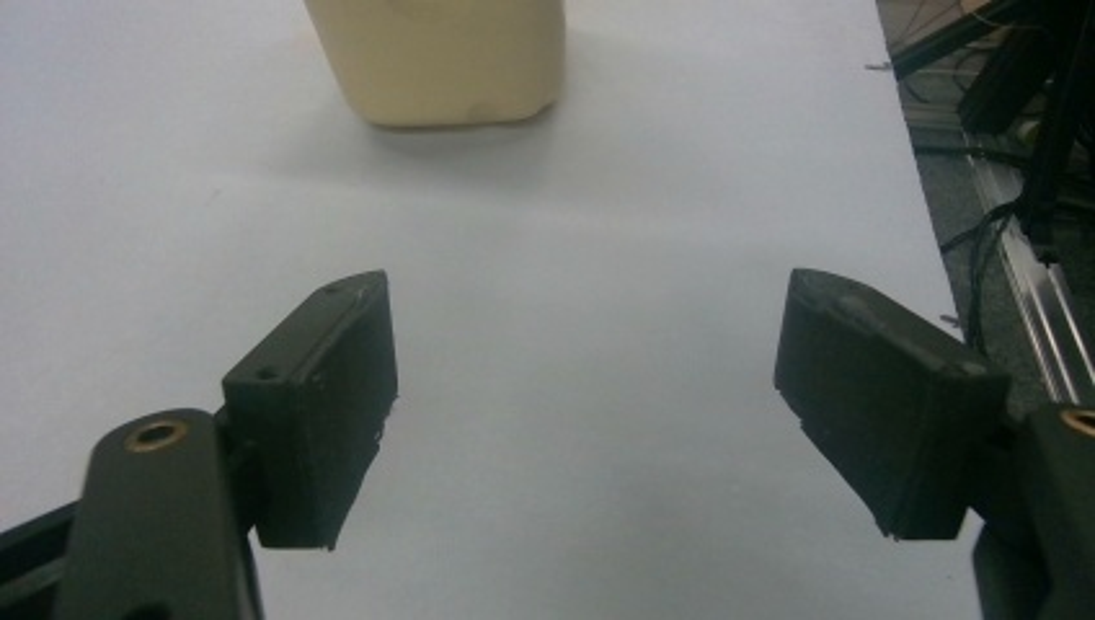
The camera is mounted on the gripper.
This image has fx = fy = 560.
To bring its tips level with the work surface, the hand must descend 43 mm.
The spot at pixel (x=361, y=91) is 19 mm above the work surface.
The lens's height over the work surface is 142 mm.
